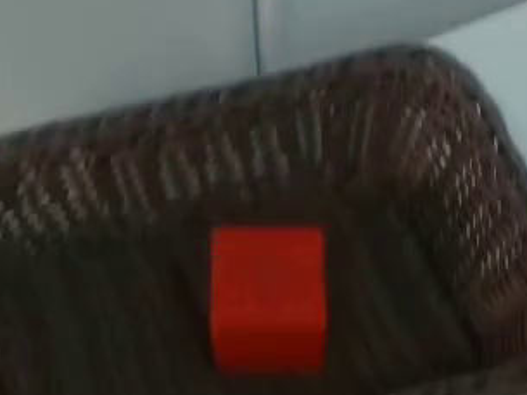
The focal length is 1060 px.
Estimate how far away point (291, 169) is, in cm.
53.9
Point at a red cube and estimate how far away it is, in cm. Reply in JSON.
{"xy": [268, 297], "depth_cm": 45.2}
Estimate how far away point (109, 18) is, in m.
0.540
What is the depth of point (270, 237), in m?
0.466
